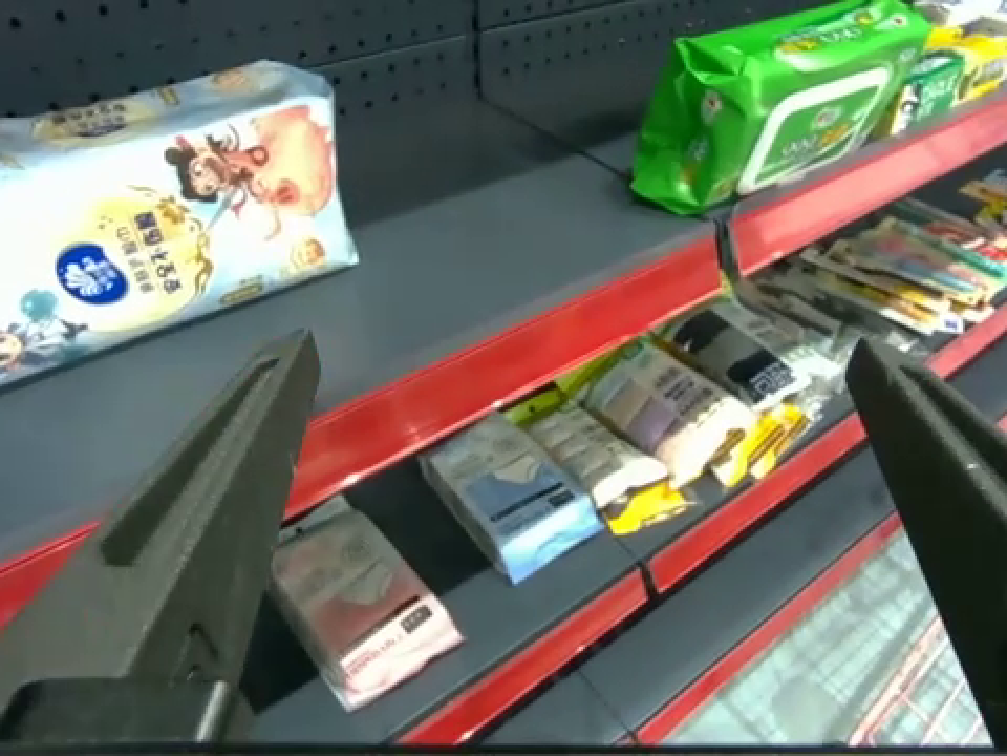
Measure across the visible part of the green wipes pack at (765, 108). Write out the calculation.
Actual span: about 20.1 cm
Endpoints: (639, 138), (909, 74)
Span in pixels = sqrt((909 - 639)^2 + (138 - 74)^2) = 277 px
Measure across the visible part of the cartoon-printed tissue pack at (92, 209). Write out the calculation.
Actual span: about 12.2 cm
Endpoints: (74, 108), (118, 345)
Span in pixels = sqrt((118 - 74)^2 + (345 - 108)^2) = 241 px
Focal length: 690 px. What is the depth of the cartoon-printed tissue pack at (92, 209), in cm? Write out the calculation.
Distance from the camera = focal length * actual span / span in pixels = 690 * 12.2 / 241 = 34.9 cm
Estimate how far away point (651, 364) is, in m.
0.879
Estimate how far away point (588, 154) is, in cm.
55.1
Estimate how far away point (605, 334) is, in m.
0.432
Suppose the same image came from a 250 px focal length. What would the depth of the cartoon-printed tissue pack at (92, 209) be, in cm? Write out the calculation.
Distance from the camera = focal length * actual span / span in pixels = 250 * 12.2 / 241 = 12.7 cm
